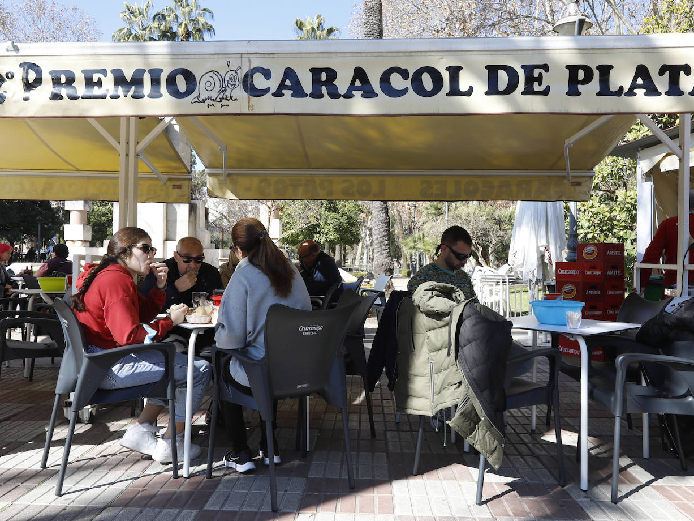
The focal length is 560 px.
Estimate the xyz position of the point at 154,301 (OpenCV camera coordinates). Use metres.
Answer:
(-1.27, 0.27, 3.70)

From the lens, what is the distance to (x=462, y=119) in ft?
17.4

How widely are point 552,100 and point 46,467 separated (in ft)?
11.6

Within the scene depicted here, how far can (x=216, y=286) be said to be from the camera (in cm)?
480

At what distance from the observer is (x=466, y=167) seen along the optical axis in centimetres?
670

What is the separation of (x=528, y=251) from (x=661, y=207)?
2.69 m

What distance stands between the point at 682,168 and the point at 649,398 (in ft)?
7.08

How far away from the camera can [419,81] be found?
3.12 metres

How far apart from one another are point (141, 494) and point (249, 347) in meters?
0.92

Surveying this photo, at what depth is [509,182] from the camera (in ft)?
21.9

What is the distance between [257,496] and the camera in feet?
9.58

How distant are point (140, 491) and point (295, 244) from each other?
31156 mm

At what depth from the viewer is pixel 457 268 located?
3.88m

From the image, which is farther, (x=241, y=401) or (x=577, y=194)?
(x=577, y=194)

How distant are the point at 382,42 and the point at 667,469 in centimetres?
302

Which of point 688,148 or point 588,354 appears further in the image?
point 688,148

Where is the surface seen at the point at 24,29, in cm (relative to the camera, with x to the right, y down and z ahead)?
(-1473, -1055, 2559)

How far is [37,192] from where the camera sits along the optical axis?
7122 mm

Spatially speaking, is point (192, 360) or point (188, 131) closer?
point (192, 360)

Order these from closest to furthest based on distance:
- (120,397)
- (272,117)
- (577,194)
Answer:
(120,397), (272,117), (577,194)

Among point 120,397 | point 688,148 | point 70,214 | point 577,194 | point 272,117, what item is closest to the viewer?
point 120,397

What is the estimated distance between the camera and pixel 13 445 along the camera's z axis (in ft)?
11.9

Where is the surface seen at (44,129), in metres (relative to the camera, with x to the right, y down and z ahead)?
(-3.20, -1.38, 5.94)
